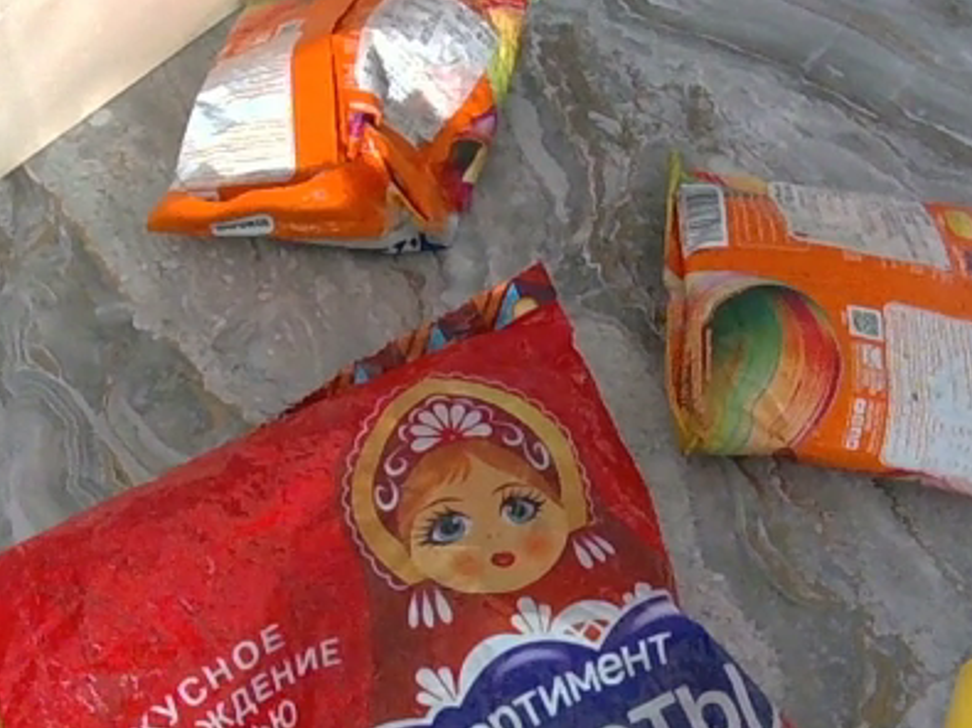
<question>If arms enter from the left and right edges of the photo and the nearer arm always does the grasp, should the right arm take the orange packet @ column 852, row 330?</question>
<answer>yes</answer>
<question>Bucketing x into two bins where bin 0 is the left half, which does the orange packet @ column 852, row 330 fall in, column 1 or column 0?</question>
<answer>column 1</answer>
